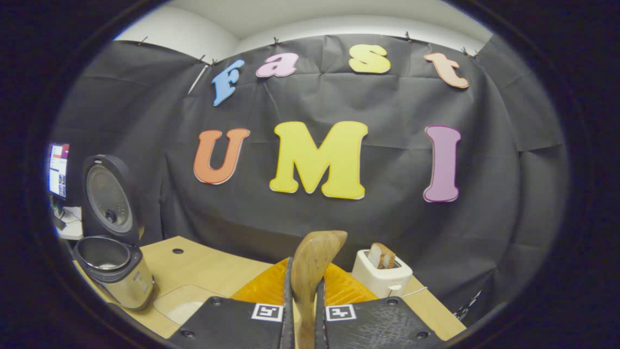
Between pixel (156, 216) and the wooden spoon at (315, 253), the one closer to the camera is the wooden spoon at (315, 253).
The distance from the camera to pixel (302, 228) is 611 mm.
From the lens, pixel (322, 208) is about 604 mm away.
